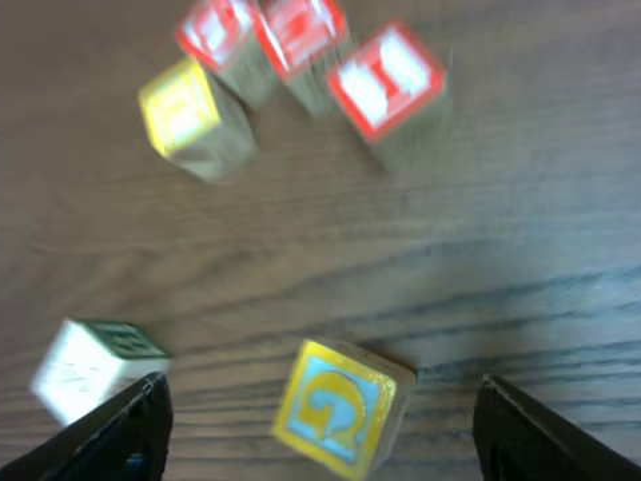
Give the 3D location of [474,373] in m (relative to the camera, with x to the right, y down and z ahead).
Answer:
(0.049, 0.042, 0.136)

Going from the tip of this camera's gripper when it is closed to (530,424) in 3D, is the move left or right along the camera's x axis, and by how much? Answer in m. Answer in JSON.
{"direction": "right", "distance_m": 0.035}

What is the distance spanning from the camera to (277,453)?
0.506 feet

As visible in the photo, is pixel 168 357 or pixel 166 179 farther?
pixel 166 179

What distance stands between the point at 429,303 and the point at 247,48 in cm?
11.9

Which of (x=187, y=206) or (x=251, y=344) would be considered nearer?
(x=251, y=344)

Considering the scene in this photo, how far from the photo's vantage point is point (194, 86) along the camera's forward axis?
16.7 centimetres

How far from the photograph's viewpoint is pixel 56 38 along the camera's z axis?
0.871ft

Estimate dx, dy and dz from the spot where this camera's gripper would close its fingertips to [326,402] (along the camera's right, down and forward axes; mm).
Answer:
(2, 11, 26)

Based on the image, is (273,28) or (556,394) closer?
(556,394)

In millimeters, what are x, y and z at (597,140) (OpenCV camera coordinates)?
(89, -32, 138)

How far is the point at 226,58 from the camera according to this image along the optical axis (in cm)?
16.7

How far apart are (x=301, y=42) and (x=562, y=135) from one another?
0.310 ft

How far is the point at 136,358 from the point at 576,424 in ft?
0.485

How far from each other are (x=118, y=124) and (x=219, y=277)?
0.108 metres

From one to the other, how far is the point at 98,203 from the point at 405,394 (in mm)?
174

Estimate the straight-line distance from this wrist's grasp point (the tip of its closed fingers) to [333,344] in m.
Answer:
0.061

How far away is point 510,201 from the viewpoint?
0.144 m

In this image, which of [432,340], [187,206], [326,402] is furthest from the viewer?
[187,206]

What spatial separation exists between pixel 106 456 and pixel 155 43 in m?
0.219

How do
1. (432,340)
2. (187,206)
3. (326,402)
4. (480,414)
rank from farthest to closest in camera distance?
(187,206), (432,340), (326,402), (480,414)

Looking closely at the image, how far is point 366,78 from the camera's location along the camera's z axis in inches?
5.50

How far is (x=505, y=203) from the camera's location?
0.144 m

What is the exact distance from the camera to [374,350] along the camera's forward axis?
0.491 ft

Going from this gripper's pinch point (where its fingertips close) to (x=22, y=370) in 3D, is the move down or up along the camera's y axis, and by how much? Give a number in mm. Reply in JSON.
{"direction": "down", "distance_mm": 29}

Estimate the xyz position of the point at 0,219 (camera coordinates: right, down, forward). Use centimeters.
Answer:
(-18.1, -1.2, 24.3)

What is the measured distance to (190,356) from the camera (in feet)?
0.579
